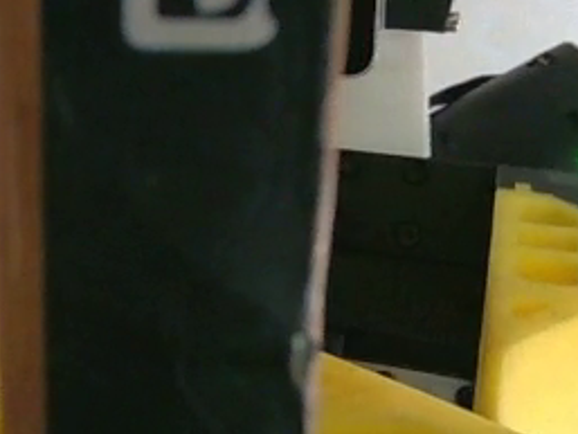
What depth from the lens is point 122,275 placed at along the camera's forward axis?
4.6 centimetres

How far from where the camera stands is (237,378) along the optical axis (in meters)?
0.048

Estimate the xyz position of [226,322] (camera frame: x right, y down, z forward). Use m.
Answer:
(-0.003, 0.005, 0.047)

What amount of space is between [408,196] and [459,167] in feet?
0.044

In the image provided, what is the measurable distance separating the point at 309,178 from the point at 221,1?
1.0 cm

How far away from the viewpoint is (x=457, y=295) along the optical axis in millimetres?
217

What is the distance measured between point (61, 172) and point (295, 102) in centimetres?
1.2

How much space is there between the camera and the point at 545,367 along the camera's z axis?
15.2 cm

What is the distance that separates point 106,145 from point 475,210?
0.574 feet

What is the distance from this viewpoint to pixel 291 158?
0.045 m

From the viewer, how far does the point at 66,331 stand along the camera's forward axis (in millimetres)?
46

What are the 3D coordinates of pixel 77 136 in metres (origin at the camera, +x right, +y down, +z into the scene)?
(-0.011, -0.004, 0.044)

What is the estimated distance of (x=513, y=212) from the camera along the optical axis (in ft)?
0.615

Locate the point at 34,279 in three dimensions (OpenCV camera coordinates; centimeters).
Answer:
(-1.3, 0.3, 4.5)

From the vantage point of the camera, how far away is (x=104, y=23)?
4.3 centimetres

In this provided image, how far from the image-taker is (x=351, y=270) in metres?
0.219
